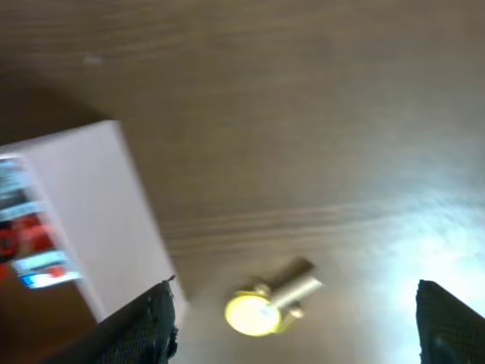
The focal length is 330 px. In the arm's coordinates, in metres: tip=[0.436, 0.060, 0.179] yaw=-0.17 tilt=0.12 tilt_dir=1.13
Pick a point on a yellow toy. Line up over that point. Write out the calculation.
Yellow toy: at (260, 309)
Spot straight below the gripper: (280, 153)
Offset right in the image ≈ -0.020 m
Offset up in the image ≈ -0.151 m
Image right, in the arm's axes = (cos(yaw), sin(yaw)) = (cos(-0.17), sin(-0.17)) = (0.986, -0.169)
Image up, in the arm's axes = (-sin(yaw), cos(yaw)) = (0.169, 0.986)
Move = offset right × image right + offset up × image up = -0.020 × (0.986, -0.169) + (-0.151) × (0.169, 0.986) = (-0.045, -0.146) m
New position = tip + move = (0.436, 0.060) + (-0.045, -0.146) = (0.391, -0.086) m
Distance to move = √((-0.045)² + (-0.146)²) = 0.153 m
Lined up to begin with (within 0.02 m)? 0.153 ≥ 0.02, so no
